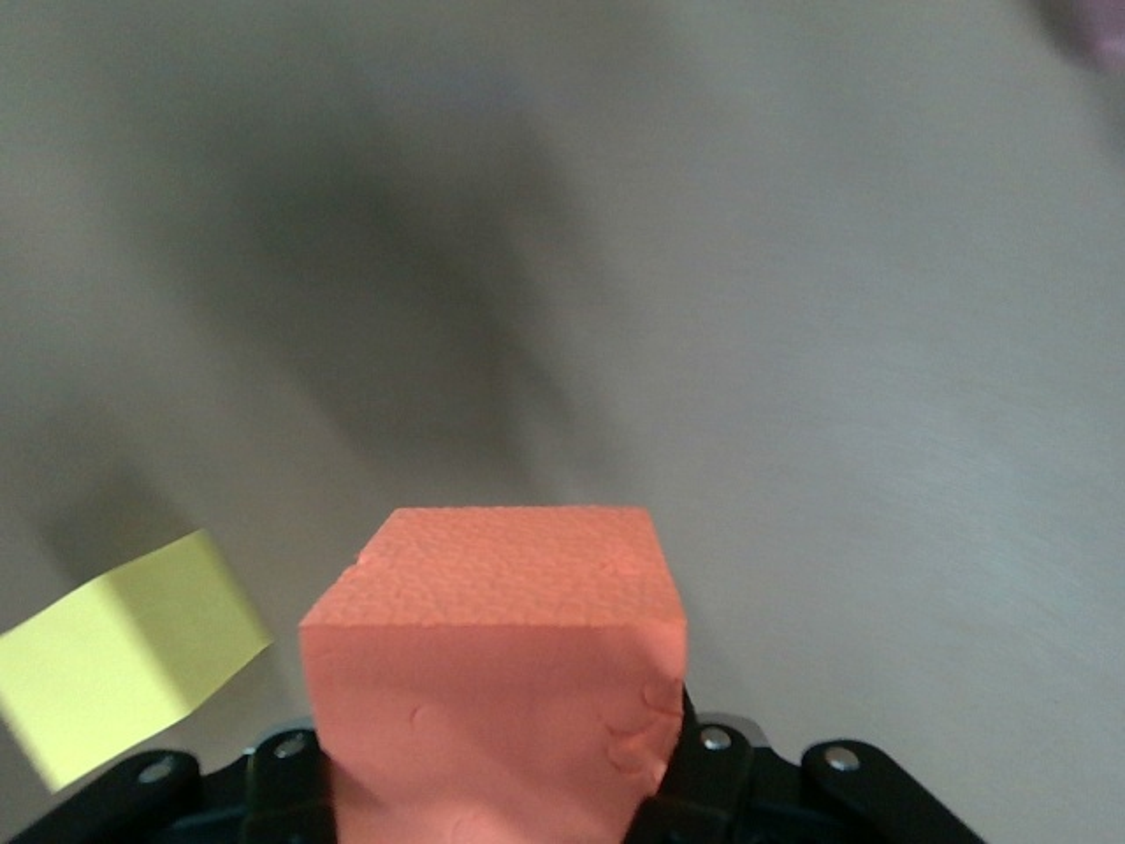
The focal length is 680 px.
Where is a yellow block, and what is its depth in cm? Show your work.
Position in the image: (127, 654)
Endpoints: (81, 586), (166, 725)
Apparent size = √((166 - 81)² + (725 - 586)²) = 163 px
Actual size ≈ 5.7 cm
Depth = focal length × actual size / apparent size = 680 × 5.7 / 163 = 23.8 cm
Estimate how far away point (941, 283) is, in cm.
23.4
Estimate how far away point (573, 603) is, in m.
0.114
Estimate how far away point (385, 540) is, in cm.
14.5
